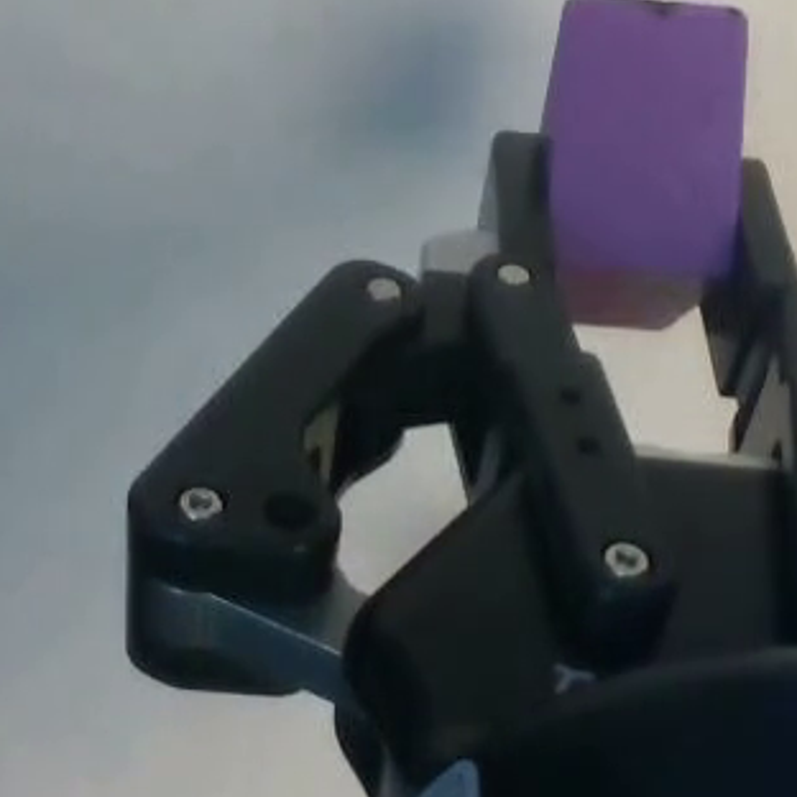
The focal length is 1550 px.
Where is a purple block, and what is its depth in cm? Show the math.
Pixel: (647, 77)
Edge pixels: (633, 320), (650, 4)
Apparent size = sqrt((650 - 633)^2 + (320 - 4)^2) = 316 px
Physical size: about 4.2 cm
Depth = focal length * physical size / apparent size = 1550 * 4.2 / 316 = 20.6 cm
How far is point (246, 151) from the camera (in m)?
0.319
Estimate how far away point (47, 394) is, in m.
0.355
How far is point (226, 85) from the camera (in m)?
0.310
